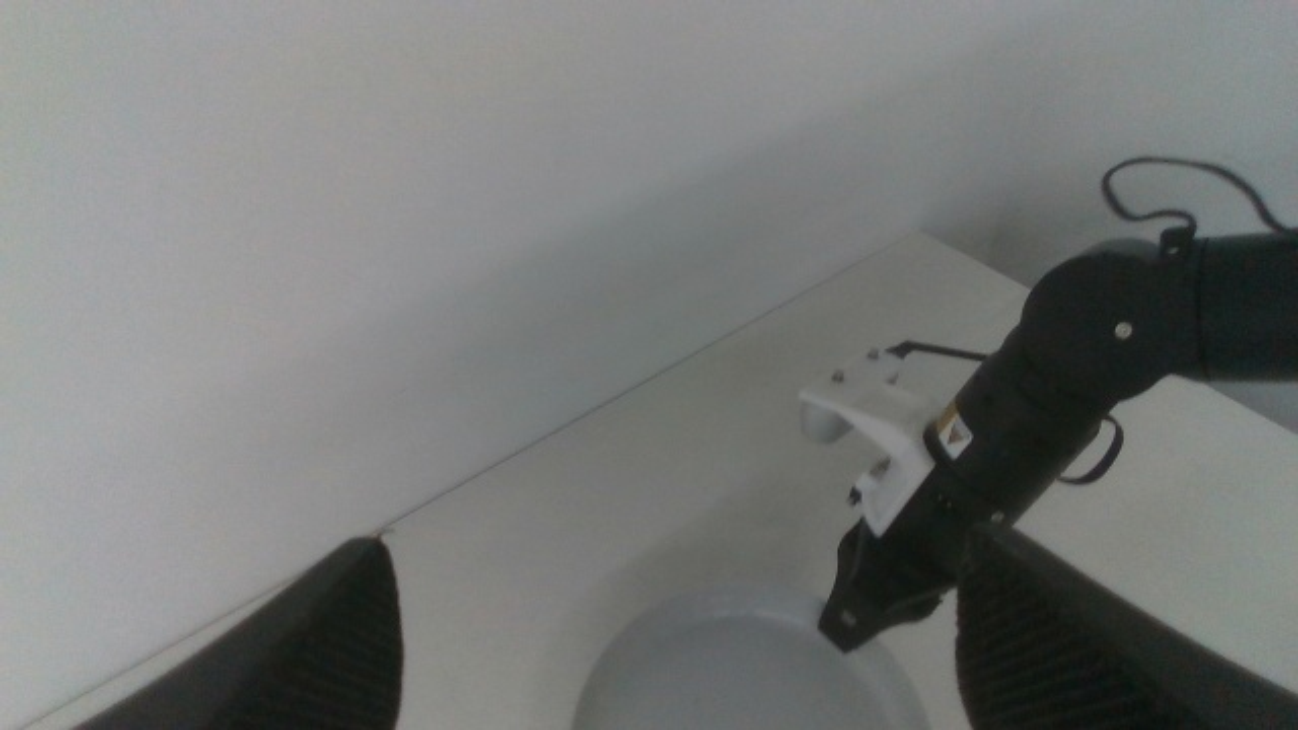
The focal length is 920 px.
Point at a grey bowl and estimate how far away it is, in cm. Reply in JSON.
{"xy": [741, 670], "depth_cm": 60.0}
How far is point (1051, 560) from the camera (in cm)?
10.5
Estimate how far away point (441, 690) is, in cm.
59.9
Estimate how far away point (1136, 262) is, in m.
0.35
